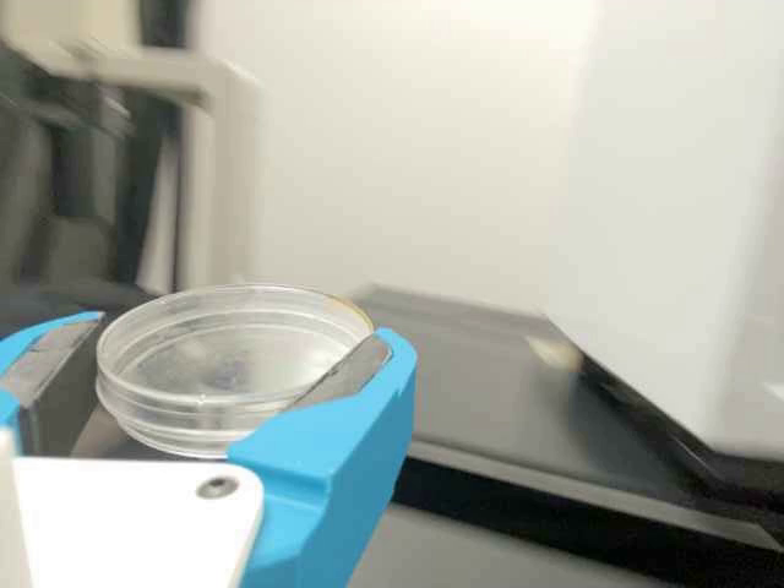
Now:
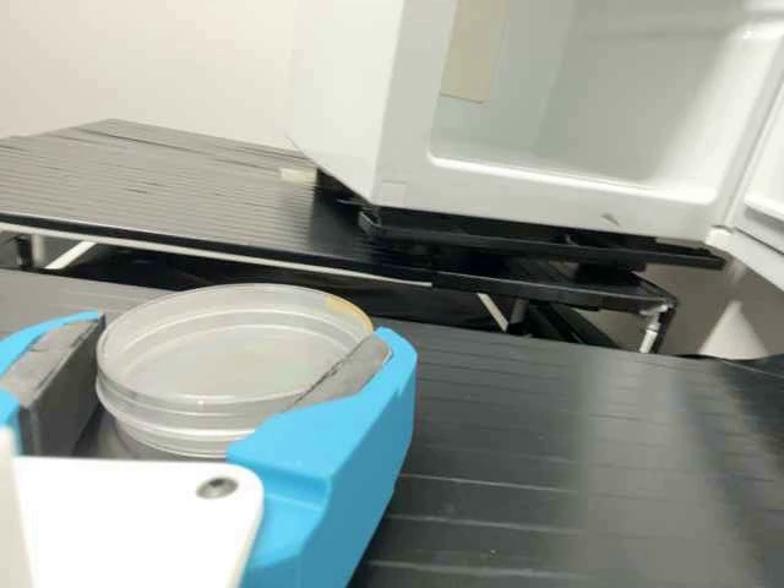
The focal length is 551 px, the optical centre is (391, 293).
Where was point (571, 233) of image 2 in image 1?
out of view
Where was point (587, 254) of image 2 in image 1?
out of view
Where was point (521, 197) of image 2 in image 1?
out of view
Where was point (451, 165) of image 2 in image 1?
out of view
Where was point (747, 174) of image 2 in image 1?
out of view
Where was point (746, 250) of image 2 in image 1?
out of view
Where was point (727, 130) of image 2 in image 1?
out of view
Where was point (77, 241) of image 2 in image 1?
hidden
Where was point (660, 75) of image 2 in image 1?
out of view
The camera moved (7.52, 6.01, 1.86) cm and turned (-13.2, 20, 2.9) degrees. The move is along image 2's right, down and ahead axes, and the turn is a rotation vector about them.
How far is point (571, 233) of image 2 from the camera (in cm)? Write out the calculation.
Match in image 1: out of view, so can't triangulate
Estimated depth ≈ 43.6 cm
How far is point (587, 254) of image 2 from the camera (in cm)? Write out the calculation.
Match in image 1: out of view, so can't triangulate
Estimated depth ≈ 42.9 cm
